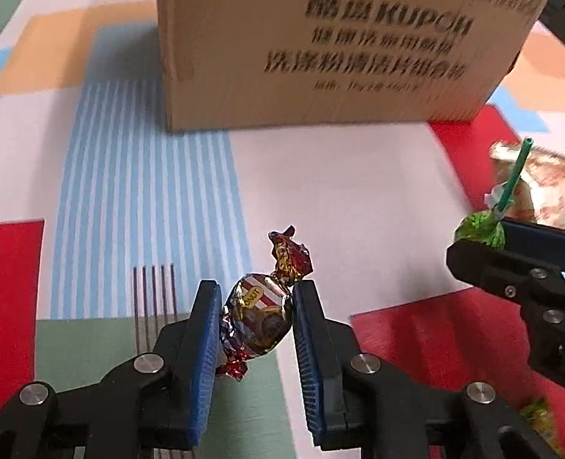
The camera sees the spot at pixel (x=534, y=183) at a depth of 19 centimeters.
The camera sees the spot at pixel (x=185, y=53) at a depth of 17 centimeters.
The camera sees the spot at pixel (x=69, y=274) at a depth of 17 centimeters.
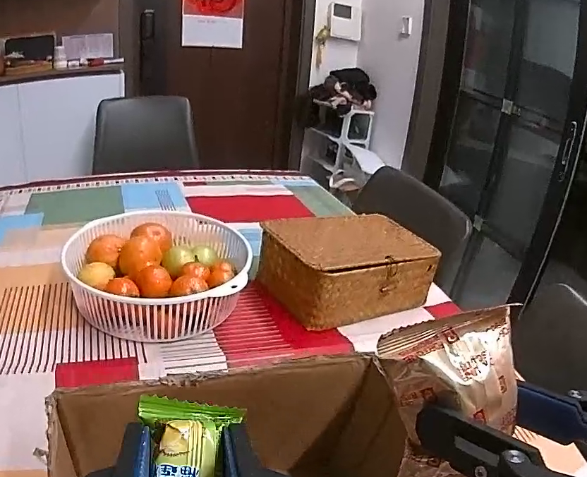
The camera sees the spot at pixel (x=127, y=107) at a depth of 155 centimeters.
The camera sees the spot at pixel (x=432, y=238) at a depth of 85 centimeters.
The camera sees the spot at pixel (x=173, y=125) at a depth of 161 centimeters.
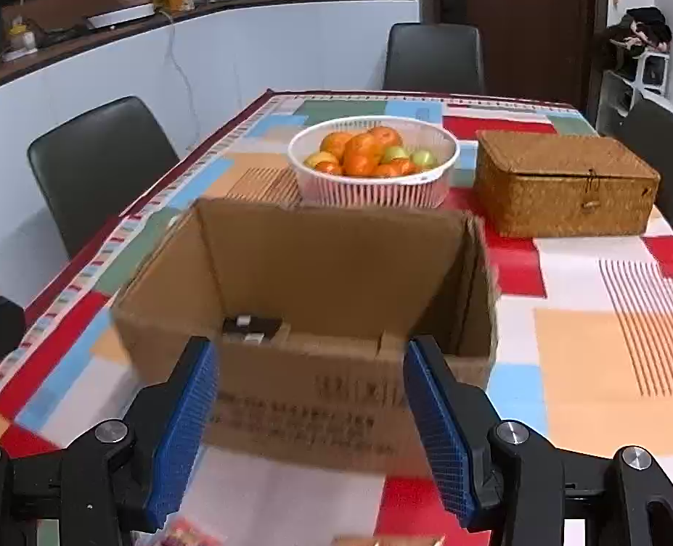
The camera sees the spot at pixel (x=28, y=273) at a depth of 100 centimeters.
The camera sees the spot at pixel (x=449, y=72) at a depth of 155 centimeters.
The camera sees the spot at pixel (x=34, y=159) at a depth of 74 centimeters.
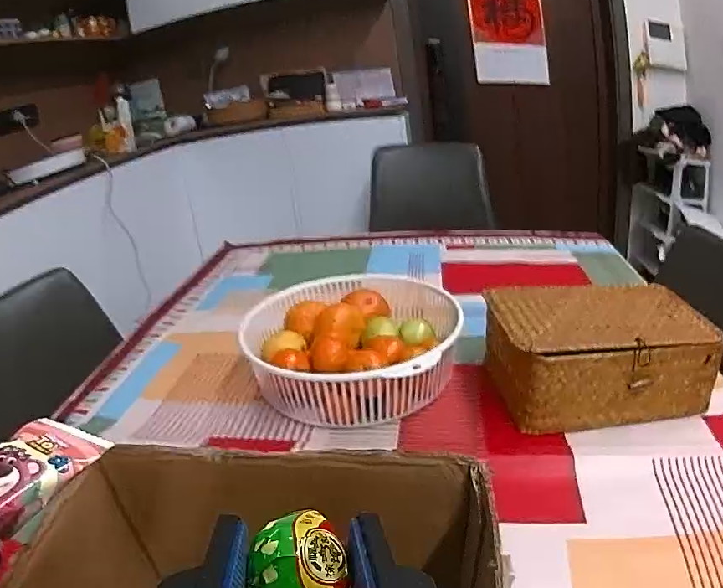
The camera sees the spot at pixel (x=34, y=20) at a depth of 152 centimeters.
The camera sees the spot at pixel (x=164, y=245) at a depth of 181 centimeters.
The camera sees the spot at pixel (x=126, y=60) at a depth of 209 centimeters.
